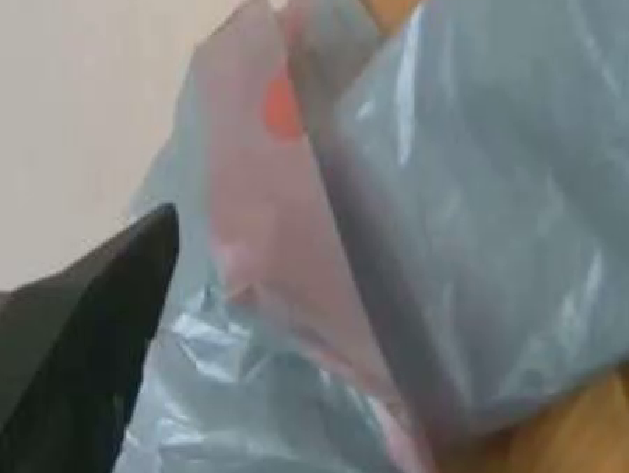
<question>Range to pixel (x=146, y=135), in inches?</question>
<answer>19.1</answer>
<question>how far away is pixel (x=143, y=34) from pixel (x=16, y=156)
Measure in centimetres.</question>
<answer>12.0</answer>
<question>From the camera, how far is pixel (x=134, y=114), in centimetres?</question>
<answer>47.3</answer>
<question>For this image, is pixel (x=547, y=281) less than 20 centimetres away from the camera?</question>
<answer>yes</answer>
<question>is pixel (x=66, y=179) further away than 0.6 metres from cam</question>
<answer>no</answer>
